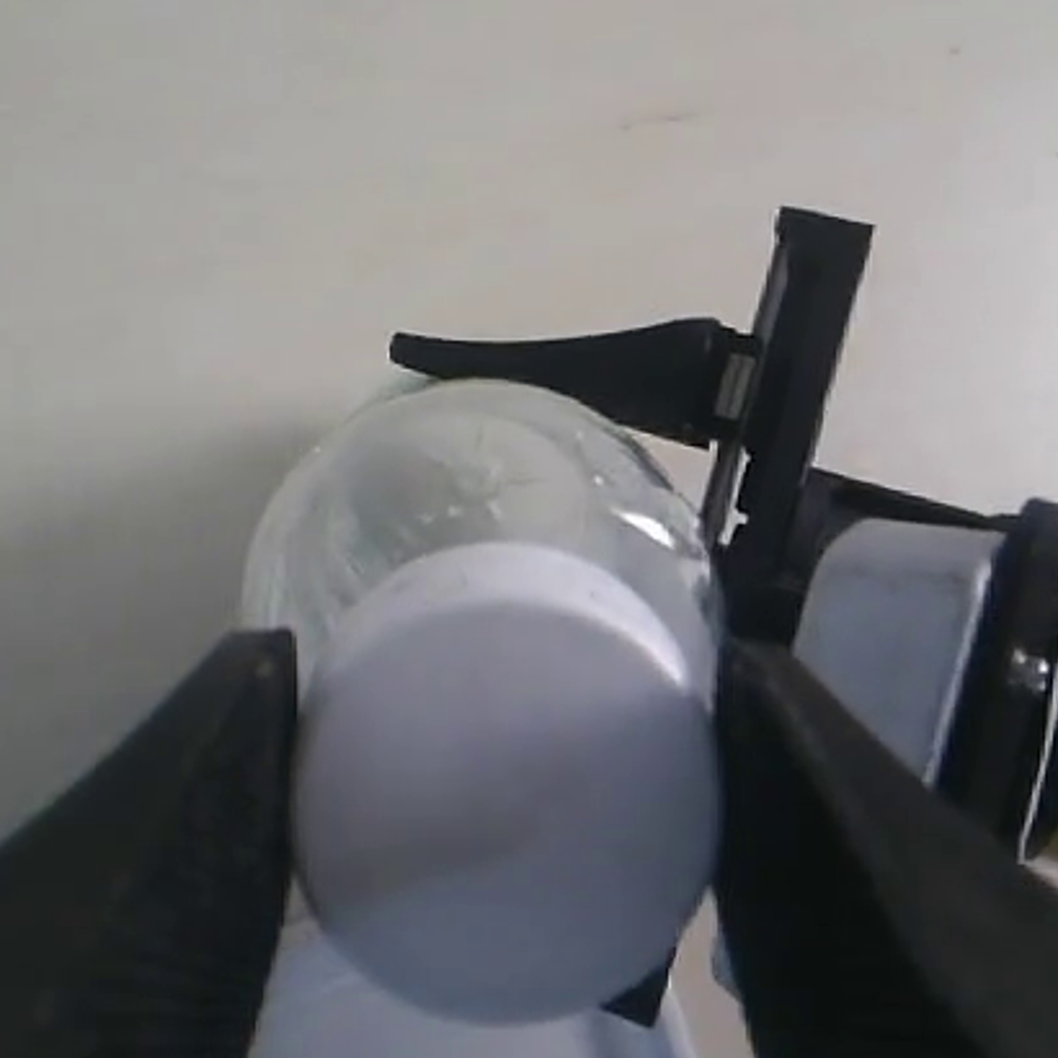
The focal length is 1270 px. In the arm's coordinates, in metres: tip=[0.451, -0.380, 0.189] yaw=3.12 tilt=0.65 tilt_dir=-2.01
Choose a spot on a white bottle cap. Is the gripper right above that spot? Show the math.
White bottle cap: at (509, 772)
Spot straight below the gripper: (258, 703)
Gap right in the picture ≈ -0.007 m (as if seen from straight overhead; perspective puts the point's pixel right of the landing spot)
Gap up in the picture ≈ -0.002 m
Picture right, in the arm's axes = (cos(yaw), sin(yaw)) = (cos(3.12), sin(3.12)) = (-1.000, 0.022)
Picture up, in the arm's axes = (-sin(yaw), cos(yaw)) = (-0.022, -1.000)
Move = gap right · picture right + gap up · picture up = -0.007 · (-1.000, 0.022) + (-0.002) · (-0.022, -1.000) = (0.007, 0.002) m
Goal = tip + move = (0.451, -0.380) + (0.007, 0.002) = (0.458, -0.378) m
Length of the move = √(0.007² + 0.002²) = 0.007 m
Lined up (within 0.02 m)? 0.007 < 0.02, so yes
